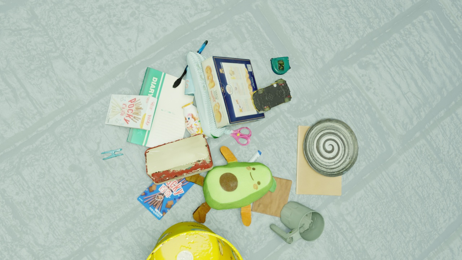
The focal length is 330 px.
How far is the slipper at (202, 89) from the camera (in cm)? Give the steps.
Edges: (191, 51), (216, 137)
True size across the view: about 24.3 cm
Size in the image = sqrt((216 - 191)^2 + (137 - 51)^2) = 90 px
Depth = focal length * true size / size in the image = 330 * 24.3 / 90 = 89.1 cm
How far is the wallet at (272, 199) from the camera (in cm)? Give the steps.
Edges: (275, 176), (267, 214)
True size across the view: about 11.4 cm
Size in the image = sqrt((275 - 267)^2 + (214 - 176)^2) = 39 px
Depth = focal length * true size / size in the image = 330 * 11.4 / 39 = 96.5 cm
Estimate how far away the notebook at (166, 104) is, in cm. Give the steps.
Edges: (169, 74), (149, 147)
True size across the view: about 20.8 cm
Size in the image = sqrt((169 - 149)^2 + (147 - 74)^2) = 76 px
Depth = focal length * true size / size in the image = 330 * 20.8 / 76 = 90.3 cm
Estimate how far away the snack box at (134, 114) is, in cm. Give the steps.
Edges: (108, 107), (154, 113)
True size across the view: about 12.0 cm
Size in the image = sqrt((154 - 108)^2 + (113 - 107)^2) = 46 px
Depth = focal length * true size / size in the image = 330 * 12.0 / 46 = 86.1 cm
